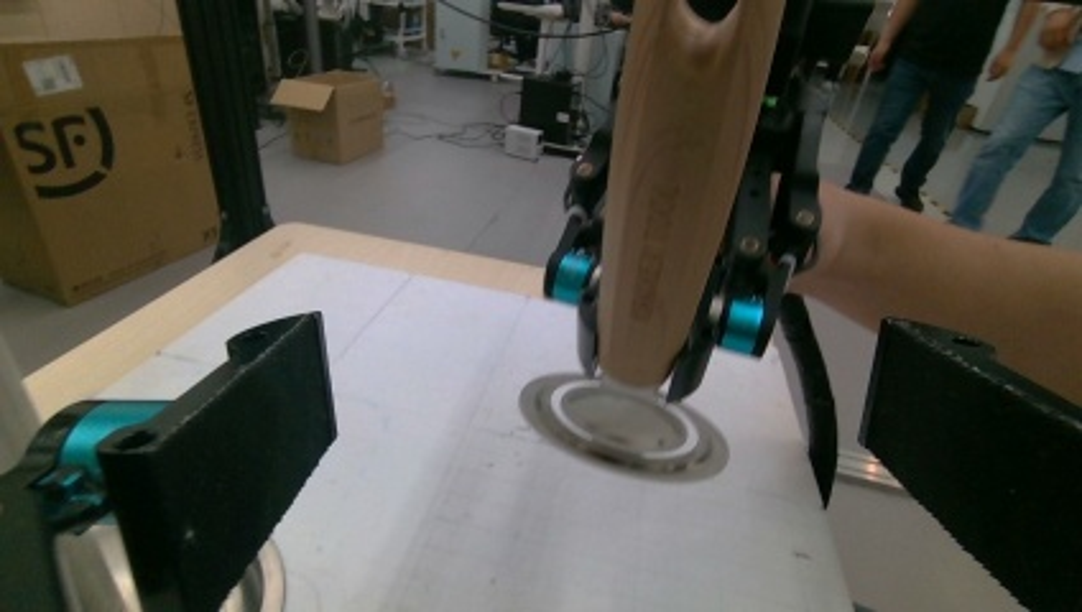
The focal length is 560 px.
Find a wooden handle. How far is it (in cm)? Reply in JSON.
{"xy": [697, 70], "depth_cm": 8.6}
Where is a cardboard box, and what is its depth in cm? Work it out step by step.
Position in the image: (105, 184)
Edges: (99, 42), (110, 287)
Size in the image = √((110 − 99)² + (287 − 42)²) = 245 px
Real size ≈ 64.7 cm
Depth = focal length × real size / size in the image = 560 × 64.7 / 245 = 147.9 cm
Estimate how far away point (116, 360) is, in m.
0.425
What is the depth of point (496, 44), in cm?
422.6
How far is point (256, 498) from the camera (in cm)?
7.1
